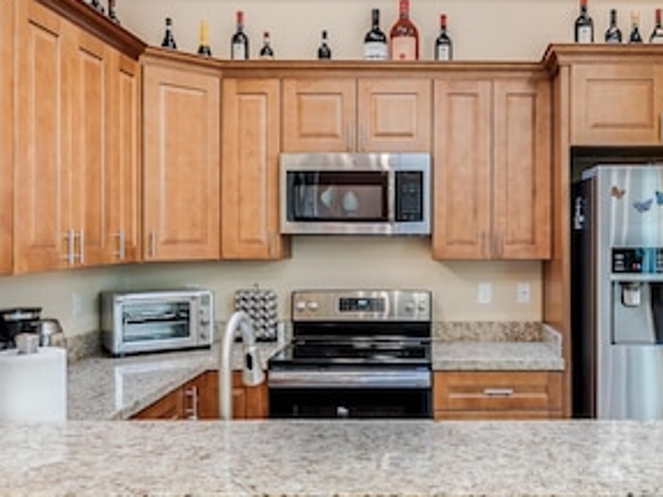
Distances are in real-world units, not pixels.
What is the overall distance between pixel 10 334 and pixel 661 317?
257 cm

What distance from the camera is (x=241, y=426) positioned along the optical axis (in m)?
1.33

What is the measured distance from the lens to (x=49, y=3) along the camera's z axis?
103 inches

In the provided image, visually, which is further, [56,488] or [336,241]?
[336,241]

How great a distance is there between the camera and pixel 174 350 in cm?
358

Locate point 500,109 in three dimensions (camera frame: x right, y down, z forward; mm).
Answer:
(868, -708, 3396)

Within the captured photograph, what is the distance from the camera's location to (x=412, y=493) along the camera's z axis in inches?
36.4

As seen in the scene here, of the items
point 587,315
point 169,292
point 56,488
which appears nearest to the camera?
point 56,488

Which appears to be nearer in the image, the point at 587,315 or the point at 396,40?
the point at 587,315

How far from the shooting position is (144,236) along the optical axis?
134 inches

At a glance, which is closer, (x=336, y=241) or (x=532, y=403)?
(x=532, y=403)

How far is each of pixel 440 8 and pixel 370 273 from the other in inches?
60.4

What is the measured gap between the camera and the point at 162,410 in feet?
9.25

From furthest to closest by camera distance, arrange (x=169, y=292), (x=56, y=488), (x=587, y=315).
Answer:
(x=169, y=292) → (x=587, y=315) → (x=56, y=488)

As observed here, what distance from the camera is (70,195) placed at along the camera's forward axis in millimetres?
2763

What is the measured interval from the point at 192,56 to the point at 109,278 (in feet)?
4.06

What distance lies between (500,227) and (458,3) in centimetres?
131

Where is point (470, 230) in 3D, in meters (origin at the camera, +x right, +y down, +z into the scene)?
(0.72, -0.10, 3.44)

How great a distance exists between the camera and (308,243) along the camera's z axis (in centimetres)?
388

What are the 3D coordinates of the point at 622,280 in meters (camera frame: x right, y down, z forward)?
(1.28, 0.14, 2.86)

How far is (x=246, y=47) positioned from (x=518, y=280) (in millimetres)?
1965

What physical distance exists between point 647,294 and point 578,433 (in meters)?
1.92

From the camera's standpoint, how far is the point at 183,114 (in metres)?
3.51
